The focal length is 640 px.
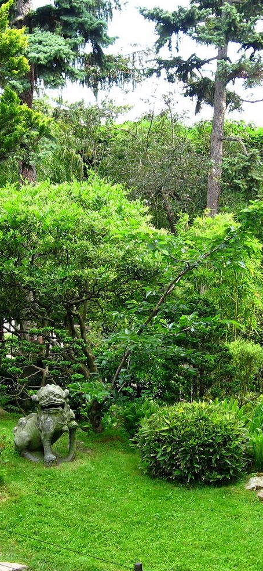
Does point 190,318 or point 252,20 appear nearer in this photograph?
point 190,318

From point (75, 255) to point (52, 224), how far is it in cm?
56

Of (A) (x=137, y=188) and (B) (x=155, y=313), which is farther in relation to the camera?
(A) (x=137, y=188)

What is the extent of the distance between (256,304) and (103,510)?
581cm

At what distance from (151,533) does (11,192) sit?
560cm

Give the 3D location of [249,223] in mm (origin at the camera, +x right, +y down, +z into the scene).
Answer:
(1358, -711, 7360)

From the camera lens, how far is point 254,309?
10970mm

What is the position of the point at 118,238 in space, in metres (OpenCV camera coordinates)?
(-0.18, -0.64, 8.67)

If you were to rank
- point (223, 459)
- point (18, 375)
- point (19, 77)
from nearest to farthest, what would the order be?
point (223, 459) < point (18, 375) < point (19, 77)

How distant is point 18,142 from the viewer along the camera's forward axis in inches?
289

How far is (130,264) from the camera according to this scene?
8925 mm

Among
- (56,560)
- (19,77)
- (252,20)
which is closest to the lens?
(56,560)

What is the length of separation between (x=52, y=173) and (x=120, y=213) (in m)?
7.81

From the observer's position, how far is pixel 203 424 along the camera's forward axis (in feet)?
22.3

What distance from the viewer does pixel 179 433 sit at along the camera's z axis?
679 centimetres

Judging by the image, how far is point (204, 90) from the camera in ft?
58.5

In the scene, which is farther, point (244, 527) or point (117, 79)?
point (117, 79)

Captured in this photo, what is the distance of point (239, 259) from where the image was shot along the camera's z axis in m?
7.79

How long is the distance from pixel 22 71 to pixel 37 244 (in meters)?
2.50

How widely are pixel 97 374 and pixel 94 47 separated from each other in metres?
9.10

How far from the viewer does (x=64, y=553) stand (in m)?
5.48

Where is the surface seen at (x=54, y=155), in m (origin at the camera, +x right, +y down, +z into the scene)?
(-1.98, -3.33, 16.31)

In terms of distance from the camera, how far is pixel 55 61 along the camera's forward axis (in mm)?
13578
